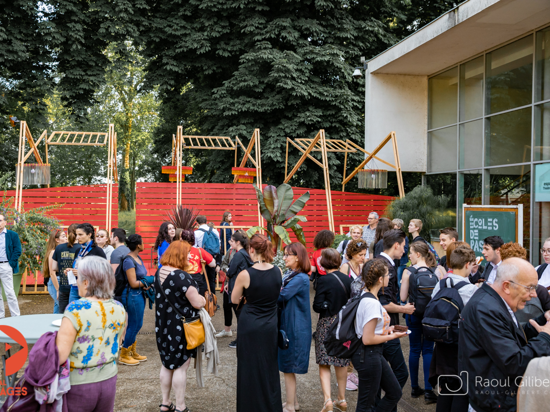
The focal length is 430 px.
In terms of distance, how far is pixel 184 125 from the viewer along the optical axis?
2193 centimetres

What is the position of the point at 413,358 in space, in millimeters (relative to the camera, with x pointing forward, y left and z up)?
(4914, -1572, -1729)

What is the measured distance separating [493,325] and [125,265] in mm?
4156

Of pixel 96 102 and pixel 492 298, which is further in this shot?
pixel 96 102

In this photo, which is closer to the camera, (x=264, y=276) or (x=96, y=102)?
(x=264, y=276)

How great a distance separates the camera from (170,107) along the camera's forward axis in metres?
21.3

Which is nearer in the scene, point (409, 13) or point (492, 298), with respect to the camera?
point (492, 298)

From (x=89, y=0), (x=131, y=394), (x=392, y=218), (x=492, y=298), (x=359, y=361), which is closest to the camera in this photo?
(x=492, y=298)

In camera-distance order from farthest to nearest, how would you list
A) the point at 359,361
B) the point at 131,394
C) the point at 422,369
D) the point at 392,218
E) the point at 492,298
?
the point at 392,218 > the point at 422,369 > the point at 131,394 > the point at 359,361 > the point at 492,298

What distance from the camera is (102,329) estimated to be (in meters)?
2.89

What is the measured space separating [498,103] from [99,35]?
1419 centimetres

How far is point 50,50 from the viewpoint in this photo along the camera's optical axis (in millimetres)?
16404

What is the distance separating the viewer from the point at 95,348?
286cm

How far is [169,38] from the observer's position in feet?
55.9

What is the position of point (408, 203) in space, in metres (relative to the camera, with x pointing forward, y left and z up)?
(11.42, -3.52, 0.06)

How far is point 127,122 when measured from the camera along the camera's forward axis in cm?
3231

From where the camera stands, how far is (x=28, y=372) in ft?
8.49

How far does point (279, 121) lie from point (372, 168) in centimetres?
469

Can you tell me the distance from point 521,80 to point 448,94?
2937 millimetres

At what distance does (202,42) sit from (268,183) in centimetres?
608

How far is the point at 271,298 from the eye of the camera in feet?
12.9

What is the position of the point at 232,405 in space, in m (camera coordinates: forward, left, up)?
(4.59, 0.45, -2.14)

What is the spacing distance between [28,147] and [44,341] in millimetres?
28591
